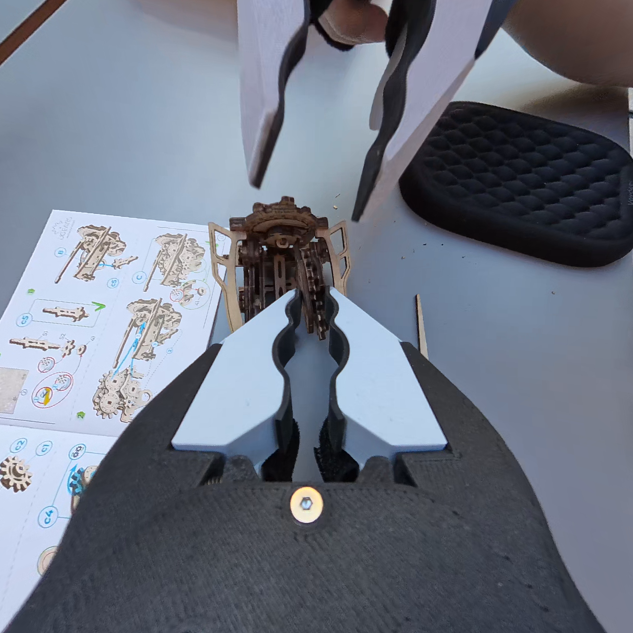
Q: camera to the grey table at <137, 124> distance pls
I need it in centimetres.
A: Approximately 23.8 cm.
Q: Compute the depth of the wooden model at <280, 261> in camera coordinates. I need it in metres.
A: About 0.154 m.
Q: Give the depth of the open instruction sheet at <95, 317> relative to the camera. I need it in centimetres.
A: 18.5 cm.
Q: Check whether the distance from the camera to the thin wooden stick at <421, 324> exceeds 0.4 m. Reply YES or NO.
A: NO
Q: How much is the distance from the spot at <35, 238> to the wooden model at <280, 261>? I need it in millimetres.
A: Around 197 mm.
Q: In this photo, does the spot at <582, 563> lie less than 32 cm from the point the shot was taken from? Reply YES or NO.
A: YES
